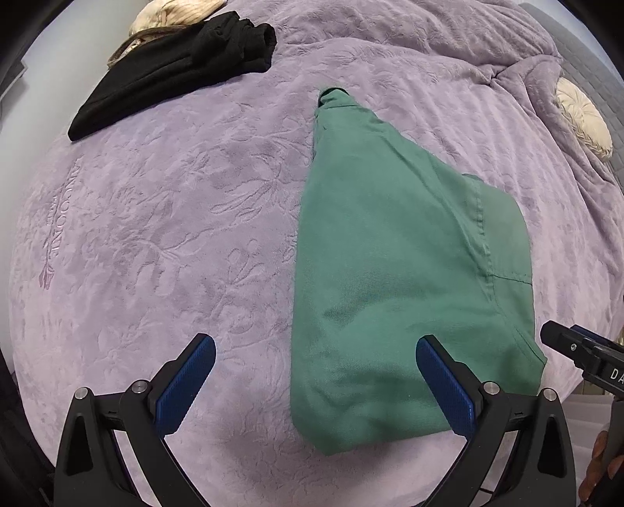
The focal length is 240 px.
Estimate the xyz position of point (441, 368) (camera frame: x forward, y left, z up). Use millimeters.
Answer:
(81, -52, -42)

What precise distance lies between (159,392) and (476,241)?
0.29 m

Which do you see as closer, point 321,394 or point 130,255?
point 321,394

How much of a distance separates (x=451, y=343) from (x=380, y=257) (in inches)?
4.06

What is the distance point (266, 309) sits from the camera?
0.22m

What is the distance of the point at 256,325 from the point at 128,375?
174mm

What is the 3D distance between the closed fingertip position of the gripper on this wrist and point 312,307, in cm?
4.4

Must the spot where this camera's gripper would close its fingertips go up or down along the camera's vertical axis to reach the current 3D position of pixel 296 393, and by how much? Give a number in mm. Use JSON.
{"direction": "down", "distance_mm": 61}

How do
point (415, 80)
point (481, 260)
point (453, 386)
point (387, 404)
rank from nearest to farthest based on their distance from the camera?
1. point (453, 386)
2. point (387, 404)
3. point (481, 260)
4. point (415, 80)

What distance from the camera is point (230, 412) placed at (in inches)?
7.35

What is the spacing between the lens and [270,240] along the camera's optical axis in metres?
0.24

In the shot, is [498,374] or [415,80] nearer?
[498,374]

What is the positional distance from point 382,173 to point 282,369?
20.3 centimetres

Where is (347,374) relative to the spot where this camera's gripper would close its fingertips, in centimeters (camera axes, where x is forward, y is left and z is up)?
(2.3, -2.5, -4.0)

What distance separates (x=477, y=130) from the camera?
316 mm

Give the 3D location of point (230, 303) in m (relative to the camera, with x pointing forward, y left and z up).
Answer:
(0.217, 0.078, -0.036)

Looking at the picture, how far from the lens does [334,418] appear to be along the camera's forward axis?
149 mm

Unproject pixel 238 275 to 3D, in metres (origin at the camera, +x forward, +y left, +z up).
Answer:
(0.224, 0.072, -0.010)

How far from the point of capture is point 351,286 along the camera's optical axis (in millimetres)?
177

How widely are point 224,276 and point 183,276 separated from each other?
1.86 inches

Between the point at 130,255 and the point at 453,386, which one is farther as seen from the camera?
the point at 130,255

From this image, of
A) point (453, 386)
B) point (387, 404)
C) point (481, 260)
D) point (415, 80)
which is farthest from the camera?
point (415, 80)

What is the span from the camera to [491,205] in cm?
22.9

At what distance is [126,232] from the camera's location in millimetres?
236

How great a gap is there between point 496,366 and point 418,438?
10.5cm

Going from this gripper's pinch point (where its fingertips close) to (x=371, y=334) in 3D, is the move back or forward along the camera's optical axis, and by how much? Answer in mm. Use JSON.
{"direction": "forward", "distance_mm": 38}

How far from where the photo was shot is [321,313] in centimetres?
17.1
